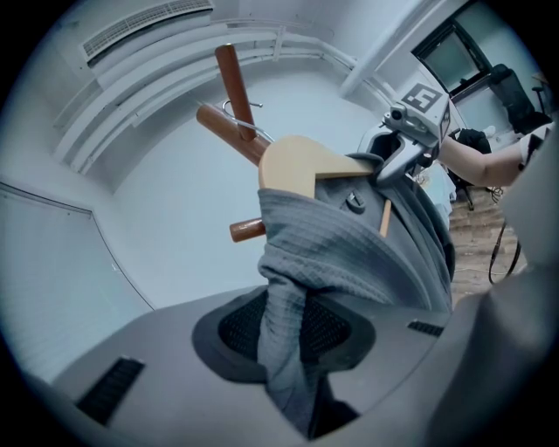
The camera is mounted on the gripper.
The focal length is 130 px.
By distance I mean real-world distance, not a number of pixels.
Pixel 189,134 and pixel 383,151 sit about 0.982 m from each other.
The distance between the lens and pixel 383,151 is 0.187 m.
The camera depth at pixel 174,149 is 0.616 m.
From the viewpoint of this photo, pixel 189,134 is 0.646 m away.
